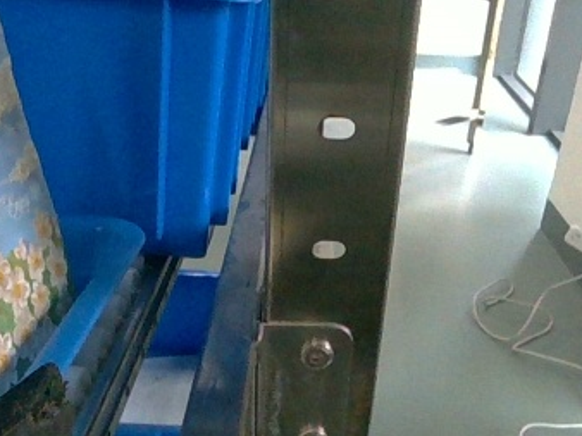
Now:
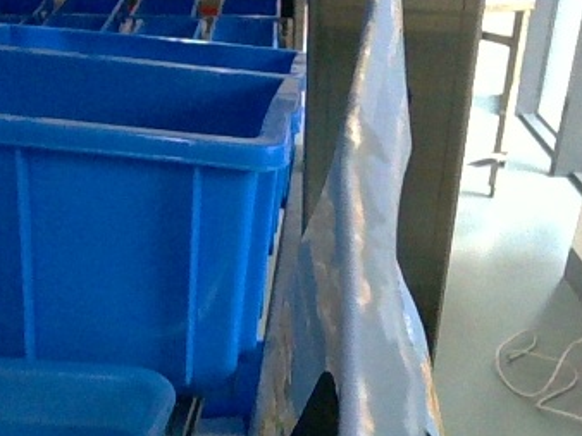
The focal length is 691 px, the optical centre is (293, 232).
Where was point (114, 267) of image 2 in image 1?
[82, 110]
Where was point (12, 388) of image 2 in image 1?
out of view
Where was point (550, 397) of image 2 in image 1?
[525, 340]
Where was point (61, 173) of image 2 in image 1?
[25, 5]
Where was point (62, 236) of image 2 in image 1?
[28, 76]
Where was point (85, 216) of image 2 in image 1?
[51, 53]
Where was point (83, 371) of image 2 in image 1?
hidden
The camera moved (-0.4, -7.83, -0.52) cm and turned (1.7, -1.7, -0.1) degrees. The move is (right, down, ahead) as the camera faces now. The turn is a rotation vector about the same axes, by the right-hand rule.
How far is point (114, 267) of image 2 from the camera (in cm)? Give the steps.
In image 1: (82, 110)
Lens distortion: small
Without the rotation = (82, 110) rotated by (-1.7, 1.7, 0.1) degrees = (105, 132)
Parallax in y = 132 - 267 = -135 px
Pixels from centre = 132 - 232 = -100 px
Depth = (focal length * move down - pixels from centre * move ahead) / parallax = (691 * (-7.83) - (-100) * (-0.52)) / (-135) = (-5410.53 - 52) / (-135) = -5462.53 / (-135) = 40.5 cm
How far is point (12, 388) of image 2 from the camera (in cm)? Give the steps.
In image 1: out of view, so can't triangulate
Depth by eye: about 40.2 cm
